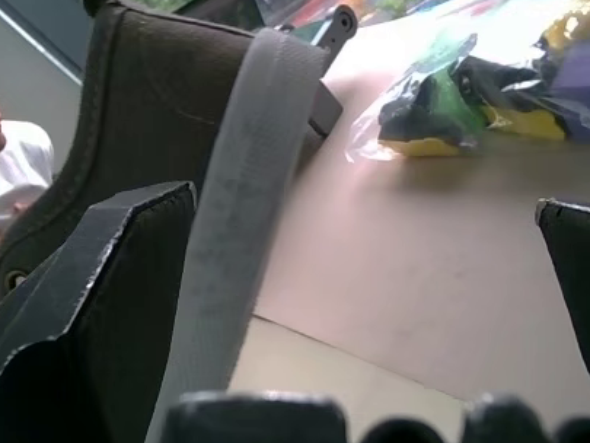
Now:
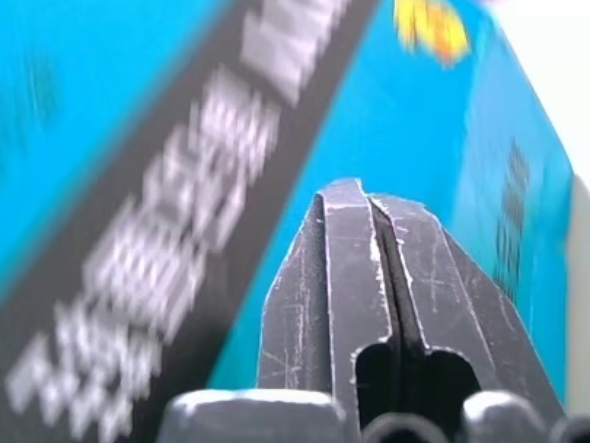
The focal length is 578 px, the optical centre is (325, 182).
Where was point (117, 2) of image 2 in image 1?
out of view
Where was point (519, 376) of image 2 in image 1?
on the gripper
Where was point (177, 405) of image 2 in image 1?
on the gripper
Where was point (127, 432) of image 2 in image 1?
out of view
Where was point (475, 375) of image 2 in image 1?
on the gripper
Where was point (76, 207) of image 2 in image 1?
out of view
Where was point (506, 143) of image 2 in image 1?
out of view
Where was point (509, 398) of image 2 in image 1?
on the gripper
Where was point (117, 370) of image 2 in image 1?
out of view
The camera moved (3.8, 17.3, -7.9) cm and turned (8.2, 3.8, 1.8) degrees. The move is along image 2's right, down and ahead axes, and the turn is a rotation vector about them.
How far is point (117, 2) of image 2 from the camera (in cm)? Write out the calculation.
Match in image 1: out of view, so can't triangulate
Depth by eye ~ 13.2 cm
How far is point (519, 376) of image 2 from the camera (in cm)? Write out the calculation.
Match in image 1: it moves with the camera, so can't triangulate
Depth by eye ~ 6.0 cm
